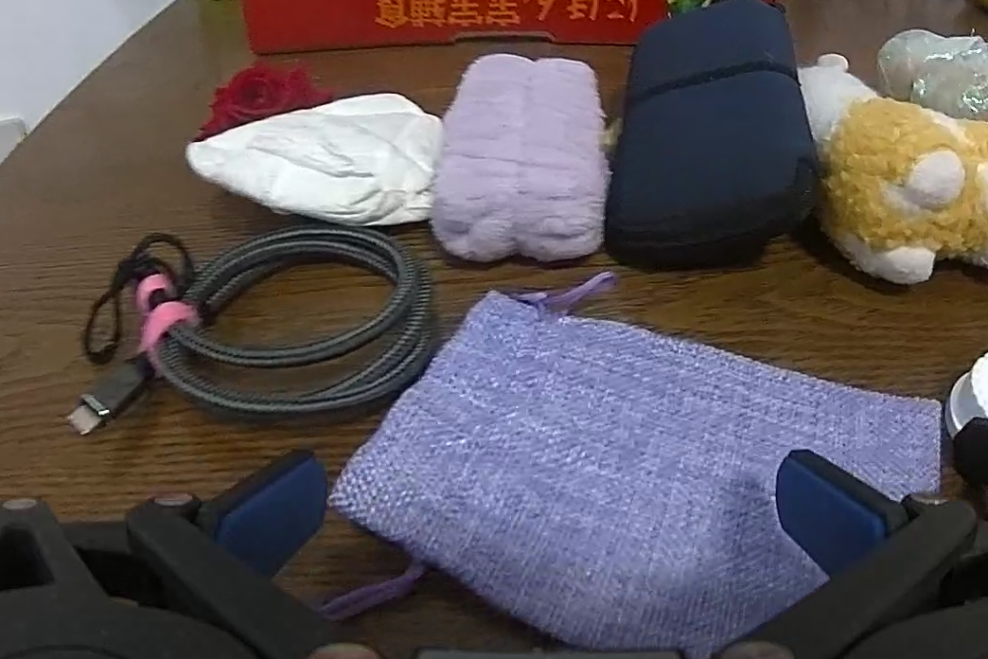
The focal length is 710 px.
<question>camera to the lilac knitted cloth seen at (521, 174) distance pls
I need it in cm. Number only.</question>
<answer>21.8</answer>
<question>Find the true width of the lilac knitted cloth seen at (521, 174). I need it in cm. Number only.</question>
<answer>5.4</answer>
